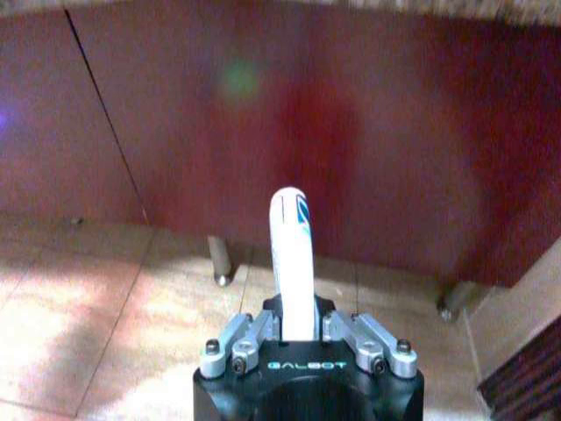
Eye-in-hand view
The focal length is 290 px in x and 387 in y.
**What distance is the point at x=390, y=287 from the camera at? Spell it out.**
seventy-nine centimetres

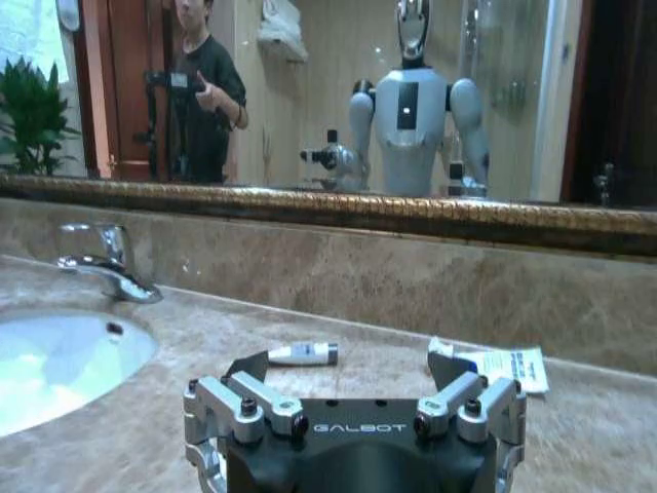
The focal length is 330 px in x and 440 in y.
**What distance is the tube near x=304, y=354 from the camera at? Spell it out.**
fifty-four centimetres

